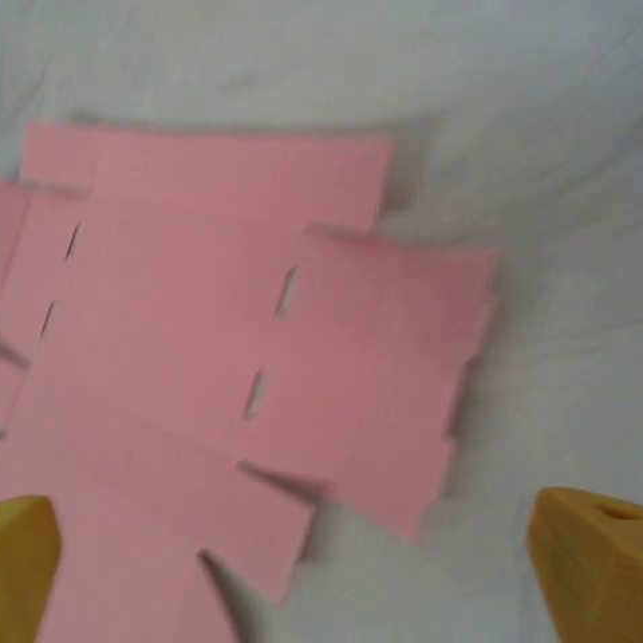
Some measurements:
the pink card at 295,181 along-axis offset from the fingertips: 16.8 cm.
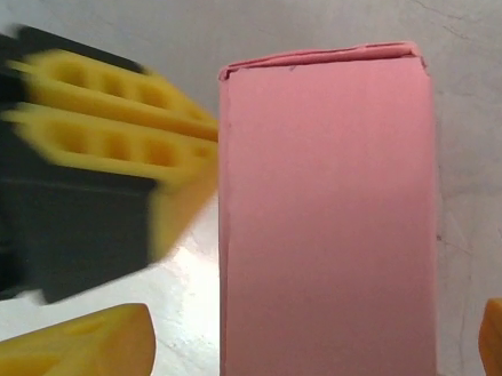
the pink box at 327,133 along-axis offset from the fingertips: 1.1 cm.
